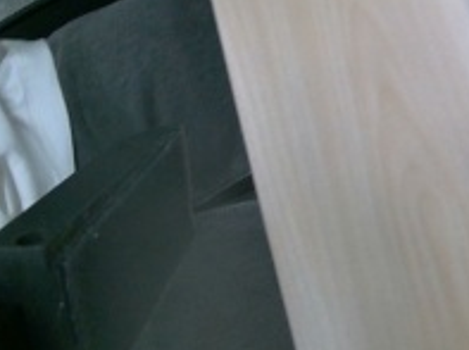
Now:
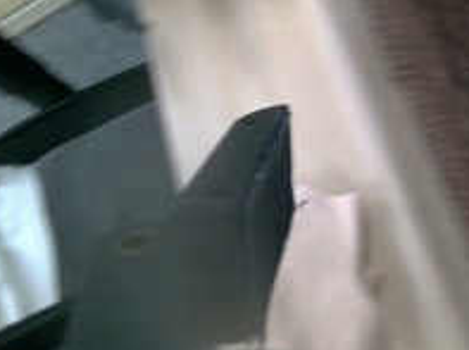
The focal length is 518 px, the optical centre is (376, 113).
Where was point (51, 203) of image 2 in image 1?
[66, 75]
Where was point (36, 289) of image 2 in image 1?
[50, 163]
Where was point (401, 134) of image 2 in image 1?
out of view
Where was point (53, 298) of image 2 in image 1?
[69, 174]
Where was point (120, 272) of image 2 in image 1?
on the gripper
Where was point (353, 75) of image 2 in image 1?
out of view
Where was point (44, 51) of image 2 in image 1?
out of view
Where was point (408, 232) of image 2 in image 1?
out of view
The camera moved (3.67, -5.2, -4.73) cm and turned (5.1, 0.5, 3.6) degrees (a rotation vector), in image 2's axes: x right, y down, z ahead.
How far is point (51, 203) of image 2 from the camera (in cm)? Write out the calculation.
In image 1: (66, 75)
Lens distortion: small
Without the rotation = (66, 75) rotated by (-5.1, -0.5, -3.6) degrees = (60, 141)
Shift in y = 141 − 203 = -62 px
Pixels from centre = 141 − 113 = 28 px
Depth = (focal length × move down − pixels from centre × move ahead) ÷ shift = (518 × (-5.2) − 28 × (-4.73)) ÷ (-62) = (-2693.6 − (-132.44)) ÷ (-62) = -2561.16 ÷ (-62) = 41.3 cm
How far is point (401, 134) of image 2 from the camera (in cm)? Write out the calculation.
In image 1: out of view, so can't triangulate
Depth by eye ≈ 28.1 cm
